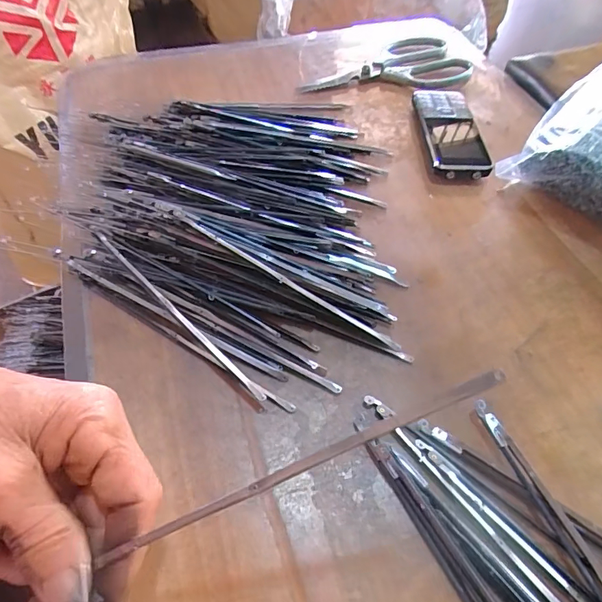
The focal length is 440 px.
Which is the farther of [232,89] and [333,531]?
[232,89]

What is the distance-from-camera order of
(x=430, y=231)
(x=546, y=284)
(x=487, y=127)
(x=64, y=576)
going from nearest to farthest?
(x=64, y=576) → (x=546, y=284) → (x=430, y=231) → (x=487, y=127)

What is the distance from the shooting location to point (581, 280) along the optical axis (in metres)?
0.329

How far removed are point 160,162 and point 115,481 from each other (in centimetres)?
26.0

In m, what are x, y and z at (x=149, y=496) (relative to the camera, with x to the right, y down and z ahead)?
(-0.062, 0.079, 0.177)

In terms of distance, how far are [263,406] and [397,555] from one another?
10.5 centimetres

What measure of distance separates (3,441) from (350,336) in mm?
196

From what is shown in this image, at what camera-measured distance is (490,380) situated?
137 mm

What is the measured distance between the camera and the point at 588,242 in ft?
1.166

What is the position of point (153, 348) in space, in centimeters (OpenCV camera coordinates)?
(-9.8, 3.1, 28.8)

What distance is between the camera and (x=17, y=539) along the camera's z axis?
0.522 ft

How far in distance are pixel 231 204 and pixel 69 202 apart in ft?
0.438

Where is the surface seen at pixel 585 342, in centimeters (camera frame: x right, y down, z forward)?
(19.5, 2.8, 29.8)

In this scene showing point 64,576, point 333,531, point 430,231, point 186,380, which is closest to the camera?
point 64,576

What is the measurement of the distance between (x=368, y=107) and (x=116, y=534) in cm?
43.1

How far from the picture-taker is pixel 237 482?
241 millimetres

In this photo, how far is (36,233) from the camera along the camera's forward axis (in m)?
0.904

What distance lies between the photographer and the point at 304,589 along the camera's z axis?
0.211 metres

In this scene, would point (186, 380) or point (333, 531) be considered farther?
point (186, 380)

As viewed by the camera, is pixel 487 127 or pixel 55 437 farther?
pixel 487 127

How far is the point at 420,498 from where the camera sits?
0.748ft

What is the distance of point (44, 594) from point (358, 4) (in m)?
0.964

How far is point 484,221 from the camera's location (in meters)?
0.367
